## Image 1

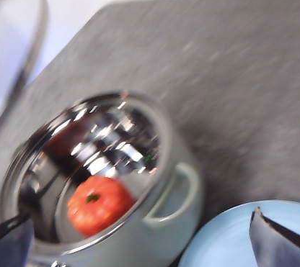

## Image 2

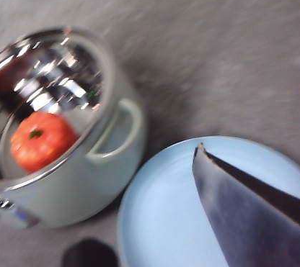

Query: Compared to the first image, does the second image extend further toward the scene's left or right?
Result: Right
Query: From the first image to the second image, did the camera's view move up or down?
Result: Down
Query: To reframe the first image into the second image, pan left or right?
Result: Right
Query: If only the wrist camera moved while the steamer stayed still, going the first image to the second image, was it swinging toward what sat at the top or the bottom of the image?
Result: The bottom
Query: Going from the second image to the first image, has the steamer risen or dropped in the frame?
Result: Dropped
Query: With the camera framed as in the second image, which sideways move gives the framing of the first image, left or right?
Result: Left
